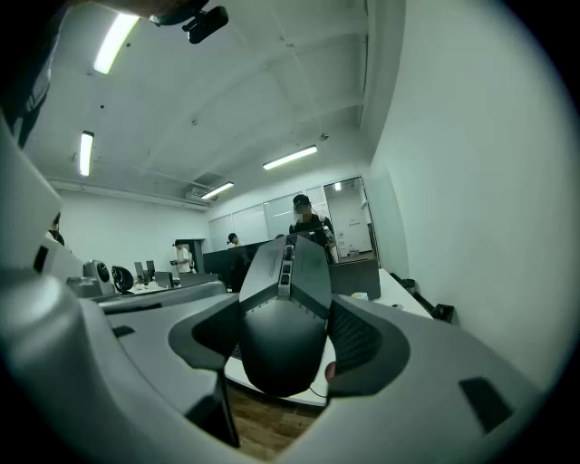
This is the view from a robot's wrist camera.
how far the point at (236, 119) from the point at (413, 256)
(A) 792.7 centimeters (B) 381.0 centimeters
B

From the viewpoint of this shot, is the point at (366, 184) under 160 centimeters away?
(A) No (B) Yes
A

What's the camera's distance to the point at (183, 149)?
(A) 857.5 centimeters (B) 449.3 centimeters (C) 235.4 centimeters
C

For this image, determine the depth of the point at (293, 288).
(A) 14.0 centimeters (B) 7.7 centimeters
B

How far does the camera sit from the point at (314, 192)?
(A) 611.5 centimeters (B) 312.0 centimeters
B

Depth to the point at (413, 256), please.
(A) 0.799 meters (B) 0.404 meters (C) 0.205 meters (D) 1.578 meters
D

